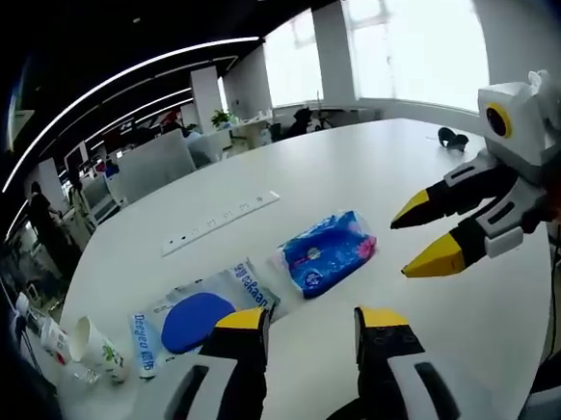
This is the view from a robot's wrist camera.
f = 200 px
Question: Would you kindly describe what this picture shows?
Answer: A robot's yellow-tipped gripper fingers are over a white table holding soft packs, a blue disc and a cup, with another gripper at the right and an office in the background.

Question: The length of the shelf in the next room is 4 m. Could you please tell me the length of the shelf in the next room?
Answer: It is 4 m.

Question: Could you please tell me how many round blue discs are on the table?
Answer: There is one round blue disc on the table.

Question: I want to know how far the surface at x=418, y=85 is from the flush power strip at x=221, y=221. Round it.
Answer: ~233 cm

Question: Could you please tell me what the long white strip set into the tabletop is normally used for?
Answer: It is normally used for plugging in electrical devices to give them power.

